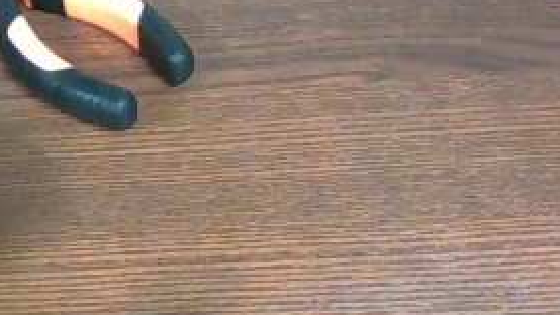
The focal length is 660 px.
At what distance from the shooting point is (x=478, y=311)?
0.680ft

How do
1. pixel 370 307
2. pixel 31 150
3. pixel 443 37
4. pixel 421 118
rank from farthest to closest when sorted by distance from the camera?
pixel 443 37, pixel 421 118, pixel 31 150, pixel 370 307

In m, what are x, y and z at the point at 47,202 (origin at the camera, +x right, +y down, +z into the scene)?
(-0.079, 0.015, 0.215)

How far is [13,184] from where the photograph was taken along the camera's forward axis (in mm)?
218

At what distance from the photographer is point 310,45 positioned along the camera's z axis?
26.9 centimetres

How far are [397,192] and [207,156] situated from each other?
0.214 ft

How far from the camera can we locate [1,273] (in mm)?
197

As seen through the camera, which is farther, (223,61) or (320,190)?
(223,61)

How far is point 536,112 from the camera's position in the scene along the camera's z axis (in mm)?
257

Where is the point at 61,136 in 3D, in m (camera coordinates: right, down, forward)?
(-0.080, -0.008, 0.232)

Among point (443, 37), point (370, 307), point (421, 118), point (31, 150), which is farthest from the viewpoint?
point (443, 37)

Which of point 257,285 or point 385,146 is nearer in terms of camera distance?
point 257,285

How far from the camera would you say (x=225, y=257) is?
0.209m

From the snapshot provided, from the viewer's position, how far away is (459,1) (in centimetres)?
29.0

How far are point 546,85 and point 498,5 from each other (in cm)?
4.4

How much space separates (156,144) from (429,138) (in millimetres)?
96

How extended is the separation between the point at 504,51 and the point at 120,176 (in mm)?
154

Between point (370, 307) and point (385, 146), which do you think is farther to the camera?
point (385, 146)

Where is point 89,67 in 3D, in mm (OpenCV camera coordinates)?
(-75, -36, 253)

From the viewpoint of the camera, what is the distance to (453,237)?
8.75 inches

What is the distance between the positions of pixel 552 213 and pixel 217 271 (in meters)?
0.111

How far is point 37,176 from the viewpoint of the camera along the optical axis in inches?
8.71
